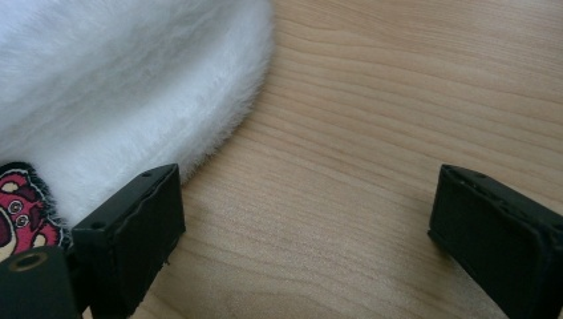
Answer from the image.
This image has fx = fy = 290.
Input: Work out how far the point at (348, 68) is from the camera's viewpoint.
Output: Close to 13.2 centimeters.
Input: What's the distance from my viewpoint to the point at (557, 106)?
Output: Around 12.1 centimeters.
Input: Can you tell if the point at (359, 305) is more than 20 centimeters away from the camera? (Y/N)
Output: N
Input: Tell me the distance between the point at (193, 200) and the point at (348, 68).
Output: The distance is about 8.9 centimeters.
